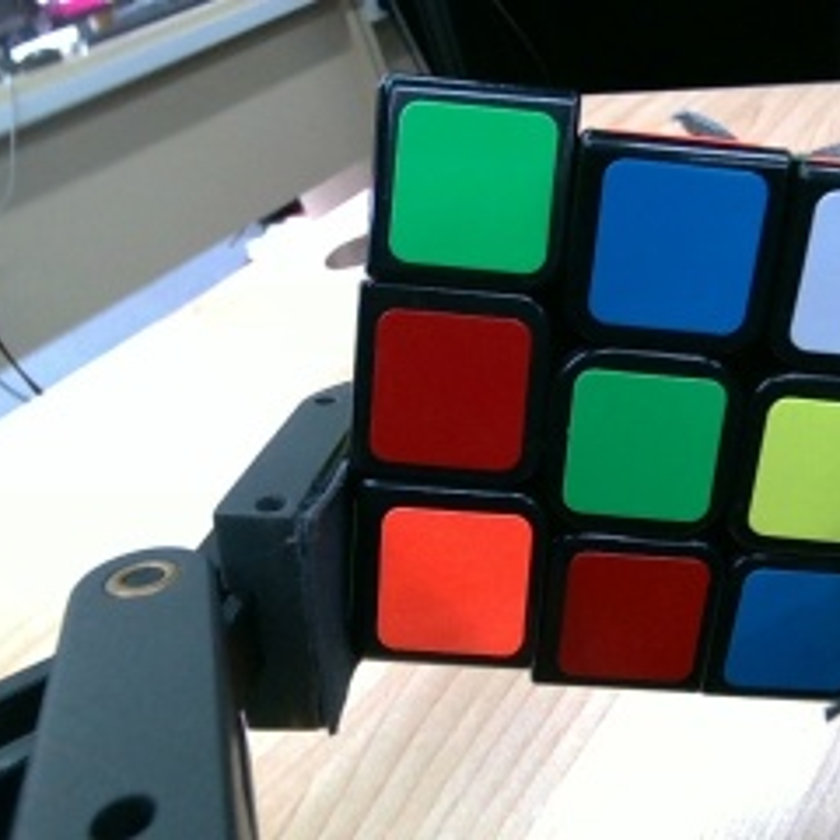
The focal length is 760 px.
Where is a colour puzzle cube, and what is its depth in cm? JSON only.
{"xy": [659, 323], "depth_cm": 7.7}
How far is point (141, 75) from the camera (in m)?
1.417
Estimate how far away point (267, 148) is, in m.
1.641
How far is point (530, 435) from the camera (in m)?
0.080
